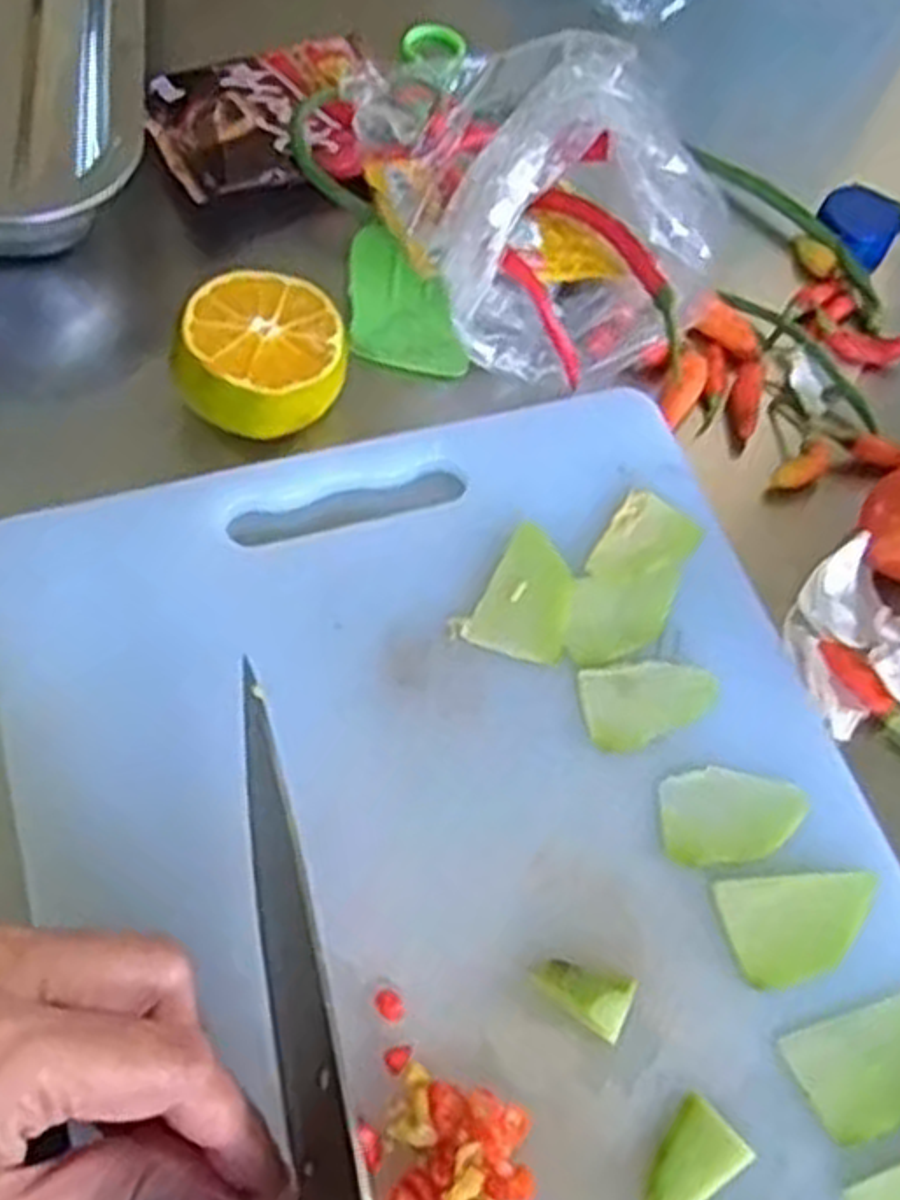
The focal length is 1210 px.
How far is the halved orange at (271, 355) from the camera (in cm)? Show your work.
Edges: (172, 355), (349, 355)
Real size ≈ 5.8 cm
Size in pixels = 349 − 172 = 177 px
Depth = focal length × real size ÷ size in pixels = 1210 × 5.8 ÷ 177 = 39.6 cm
